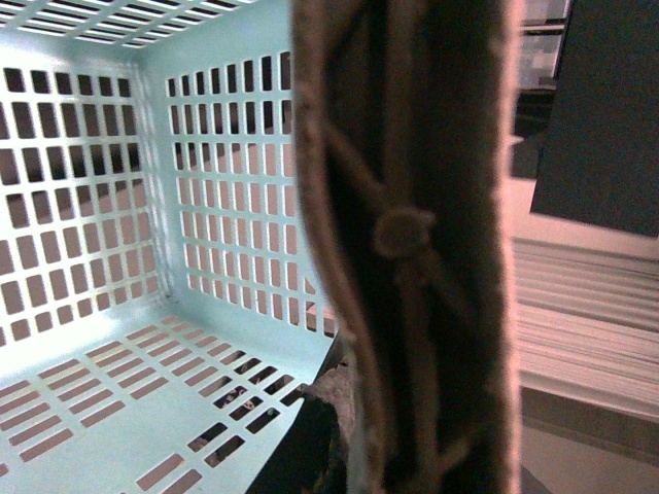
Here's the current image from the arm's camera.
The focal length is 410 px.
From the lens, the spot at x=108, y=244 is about 13 inches away.
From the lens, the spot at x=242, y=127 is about 11 inches away.
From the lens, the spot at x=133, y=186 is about 13 inches away.
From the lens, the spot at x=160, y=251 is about 13 inches away.
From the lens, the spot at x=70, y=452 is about 9 inches away.
